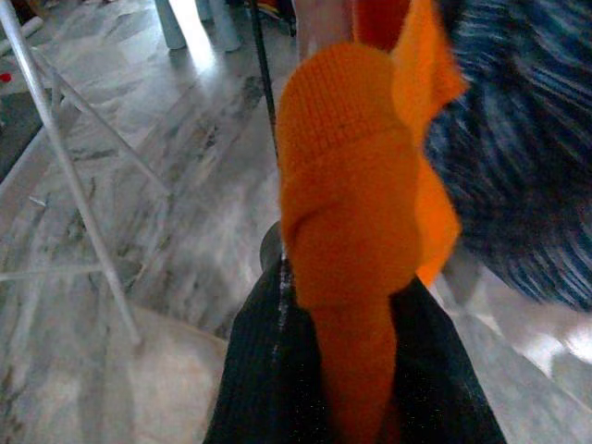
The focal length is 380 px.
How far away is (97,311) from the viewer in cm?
83.9

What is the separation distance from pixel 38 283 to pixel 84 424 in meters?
0.382

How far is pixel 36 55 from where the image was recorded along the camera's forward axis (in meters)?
0.584

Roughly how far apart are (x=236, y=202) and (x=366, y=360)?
912 mm

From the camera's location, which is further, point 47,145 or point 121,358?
point 121,358

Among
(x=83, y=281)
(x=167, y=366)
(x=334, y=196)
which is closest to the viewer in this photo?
(x=334, y=196)

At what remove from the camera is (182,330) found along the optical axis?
2.557ft

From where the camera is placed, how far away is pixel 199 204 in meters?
0.967

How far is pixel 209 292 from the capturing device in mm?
819

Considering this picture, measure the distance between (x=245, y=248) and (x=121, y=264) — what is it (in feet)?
1.010

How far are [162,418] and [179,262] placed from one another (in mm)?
327

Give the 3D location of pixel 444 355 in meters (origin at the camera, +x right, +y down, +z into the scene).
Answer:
(0.024, 0.022, 0.059)

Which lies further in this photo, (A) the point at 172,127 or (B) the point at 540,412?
(A) the point at 172,127

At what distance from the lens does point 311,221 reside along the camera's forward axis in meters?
0.058

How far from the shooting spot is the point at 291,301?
0.062m

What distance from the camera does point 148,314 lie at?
2.674ft

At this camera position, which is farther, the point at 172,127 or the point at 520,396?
the point at 172,127

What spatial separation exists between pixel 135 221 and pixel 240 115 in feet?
1.457

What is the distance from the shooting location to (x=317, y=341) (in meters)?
0.058

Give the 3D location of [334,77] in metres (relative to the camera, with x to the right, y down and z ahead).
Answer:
(0.006, -0.022, 0.058)

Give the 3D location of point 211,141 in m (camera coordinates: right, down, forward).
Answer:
(-0.248, -0.224, 1.105)

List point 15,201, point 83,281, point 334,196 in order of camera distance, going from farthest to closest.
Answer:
point 83,281
point 15,201
point 334,196

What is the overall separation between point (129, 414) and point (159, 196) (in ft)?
1.735
